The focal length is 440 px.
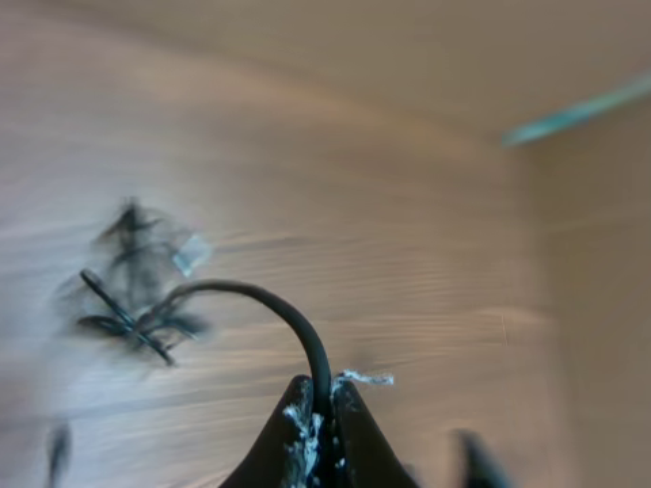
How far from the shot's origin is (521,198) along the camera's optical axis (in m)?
1.00

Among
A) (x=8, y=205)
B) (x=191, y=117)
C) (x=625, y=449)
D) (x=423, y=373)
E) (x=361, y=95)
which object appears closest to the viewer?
(x=8, y=205)

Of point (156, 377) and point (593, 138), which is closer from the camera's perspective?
point (156, 377)

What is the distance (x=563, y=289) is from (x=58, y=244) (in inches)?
36.42

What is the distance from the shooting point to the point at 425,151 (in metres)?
0.84

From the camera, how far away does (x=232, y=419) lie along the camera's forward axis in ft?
1.73

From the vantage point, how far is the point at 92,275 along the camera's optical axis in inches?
18.76

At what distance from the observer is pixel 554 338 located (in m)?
0.94

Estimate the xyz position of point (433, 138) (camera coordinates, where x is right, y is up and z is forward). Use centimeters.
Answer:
(21.2, 20.7, 86.4)

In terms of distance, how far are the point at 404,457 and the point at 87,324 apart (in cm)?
48.2

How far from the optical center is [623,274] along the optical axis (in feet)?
2.78

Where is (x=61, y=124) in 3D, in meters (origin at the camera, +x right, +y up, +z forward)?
(-0.295, 0.134, 0.493)

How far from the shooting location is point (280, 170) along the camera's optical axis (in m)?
0.64

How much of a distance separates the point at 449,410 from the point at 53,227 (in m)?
0.64

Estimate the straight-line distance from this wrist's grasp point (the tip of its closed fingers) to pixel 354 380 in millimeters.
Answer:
570

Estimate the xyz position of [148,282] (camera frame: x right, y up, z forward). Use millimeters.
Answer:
(-203, -44, 508)

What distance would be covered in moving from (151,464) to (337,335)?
0.28 m

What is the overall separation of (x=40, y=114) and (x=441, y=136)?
67.9 cm

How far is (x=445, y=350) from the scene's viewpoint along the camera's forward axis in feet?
2.49

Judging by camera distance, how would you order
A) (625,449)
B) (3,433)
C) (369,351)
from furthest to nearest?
1. (625,449)
2. (369,351)
3. (3,433)

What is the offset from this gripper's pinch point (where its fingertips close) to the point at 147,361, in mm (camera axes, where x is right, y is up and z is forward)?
(-198, -96, 394)

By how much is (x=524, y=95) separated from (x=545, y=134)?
203 millimetres

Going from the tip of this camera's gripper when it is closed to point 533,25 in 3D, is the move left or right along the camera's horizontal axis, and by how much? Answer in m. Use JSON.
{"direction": "right", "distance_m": 0.299}

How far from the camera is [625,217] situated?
2.788 feet

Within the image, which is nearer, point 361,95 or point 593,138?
point 361,95

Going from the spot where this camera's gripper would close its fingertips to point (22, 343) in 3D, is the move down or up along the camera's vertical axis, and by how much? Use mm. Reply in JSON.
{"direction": "down", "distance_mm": 63}

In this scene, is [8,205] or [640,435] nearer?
[8,205]
